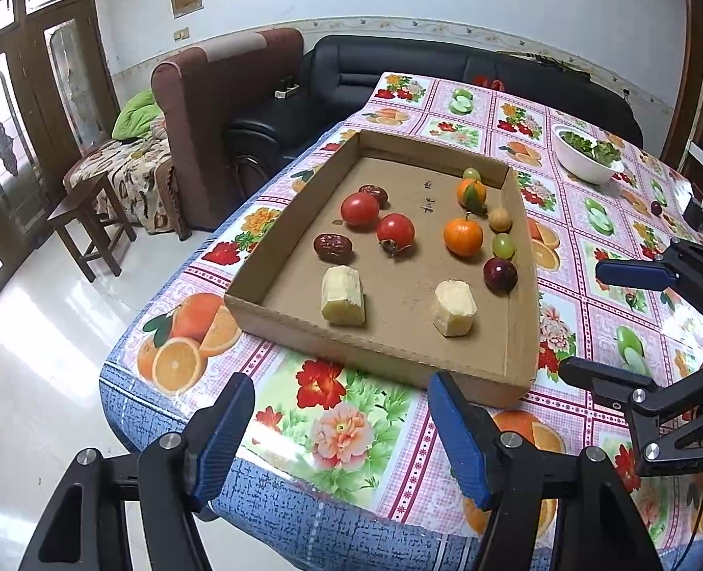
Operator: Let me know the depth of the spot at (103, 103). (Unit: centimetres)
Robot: 189
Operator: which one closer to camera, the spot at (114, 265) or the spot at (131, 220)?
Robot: spot at (114, 265)
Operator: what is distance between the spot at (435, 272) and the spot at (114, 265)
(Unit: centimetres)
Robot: 169
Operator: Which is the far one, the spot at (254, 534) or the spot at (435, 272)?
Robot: spot at (435, 272)
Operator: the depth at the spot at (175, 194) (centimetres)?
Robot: 134
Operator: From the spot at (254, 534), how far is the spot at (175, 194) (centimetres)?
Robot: 157
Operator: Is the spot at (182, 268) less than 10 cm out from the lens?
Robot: no
